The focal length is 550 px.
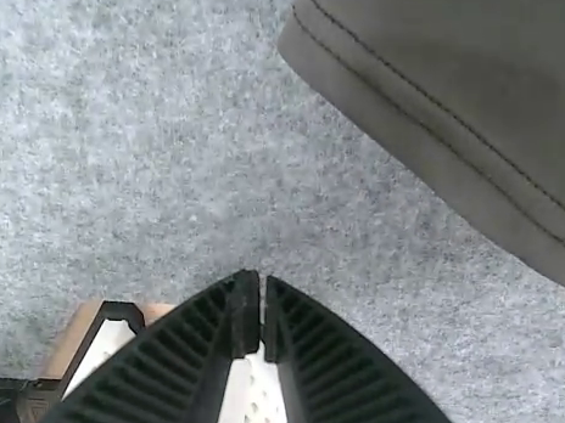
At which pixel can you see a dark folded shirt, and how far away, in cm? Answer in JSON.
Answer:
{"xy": [505, 52], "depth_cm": 12.4}

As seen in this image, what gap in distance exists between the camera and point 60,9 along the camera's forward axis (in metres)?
0.18

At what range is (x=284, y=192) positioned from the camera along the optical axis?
0.21m

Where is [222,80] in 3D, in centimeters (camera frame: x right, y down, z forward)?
(-2.0, -4.4, 18.6)

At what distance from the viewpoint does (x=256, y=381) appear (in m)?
0.24

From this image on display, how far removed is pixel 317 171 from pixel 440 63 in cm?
7.8

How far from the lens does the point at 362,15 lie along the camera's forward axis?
0.13 m

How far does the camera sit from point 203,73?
0.18 metres

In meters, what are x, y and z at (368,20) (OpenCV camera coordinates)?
(0.020, -0.046, 0.129)

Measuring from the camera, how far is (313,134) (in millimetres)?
193

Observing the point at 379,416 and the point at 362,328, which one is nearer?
the point at 379,416

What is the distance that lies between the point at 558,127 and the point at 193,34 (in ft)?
0.37

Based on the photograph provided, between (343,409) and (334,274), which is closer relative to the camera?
(343,409)

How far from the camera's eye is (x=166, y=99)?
0.627 feet

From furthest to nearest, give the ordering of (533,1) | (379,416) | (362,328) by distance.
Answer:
1. (362,328)
2. (533,1)
3. (379,416)

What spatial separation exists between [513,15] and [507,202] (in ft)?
0.15

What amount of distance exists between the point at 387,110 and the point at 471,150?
0.077 feet

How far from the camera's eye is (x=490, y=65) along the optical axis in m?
0.13
